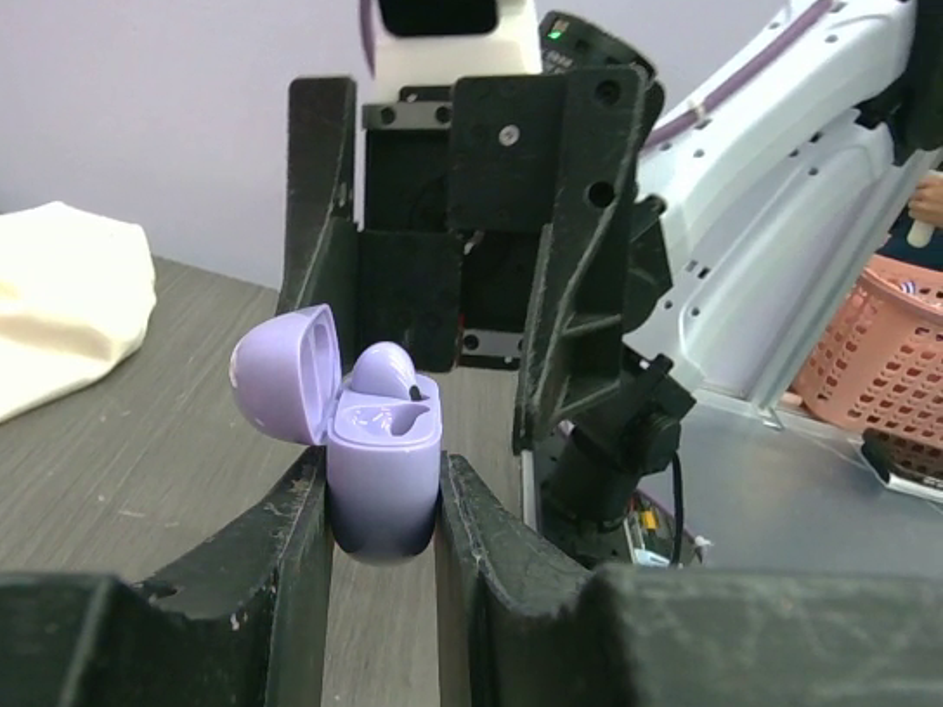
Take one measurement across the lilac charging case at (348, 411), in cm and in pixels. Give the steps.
True size ~ 4.6 cm
Endpoints: (279, 316), (432, 526)
Apparent size = sqrt((432 - 279)**2 + (526 - 316)**2) = 260 px
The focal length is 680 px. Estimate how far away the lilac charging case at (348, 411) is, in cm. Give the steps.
Depth = focal length * true size / apparent size = 680 * 4.6 / 260 = 12.0 cm
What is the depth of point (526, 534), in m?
0.095
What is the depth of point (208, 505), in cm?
46.4
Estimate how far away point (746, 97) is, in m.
0.367
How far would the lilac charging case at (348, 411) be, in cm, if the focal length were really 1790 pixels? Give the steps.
Depth = focal length * true size / apparent size = 1790 * 4.6 / 260 = 31.7 cm
